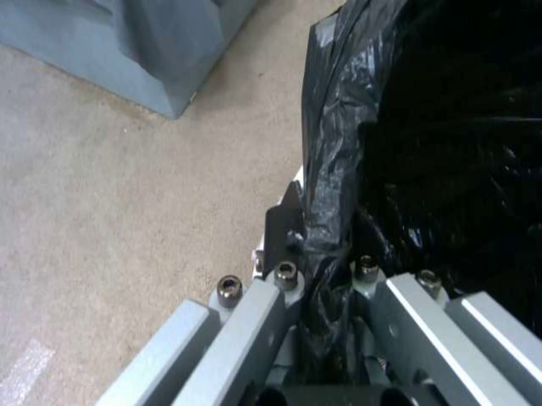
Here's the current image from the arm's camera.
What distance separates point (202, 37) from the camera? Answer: roughly 43.9 cm
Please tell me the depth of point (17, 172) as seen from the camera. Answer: roughly 55.7 cm
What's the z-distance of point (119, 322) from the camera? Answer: roughly 42.3 cm
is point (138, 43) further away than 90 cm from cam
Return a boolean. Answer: false
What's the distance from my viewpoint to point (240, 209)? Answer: roughly 49.3 cm
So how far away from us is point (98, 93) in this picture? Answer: roughly 63.6 cm
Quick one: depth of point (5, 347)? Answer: roughly 41.5 cm
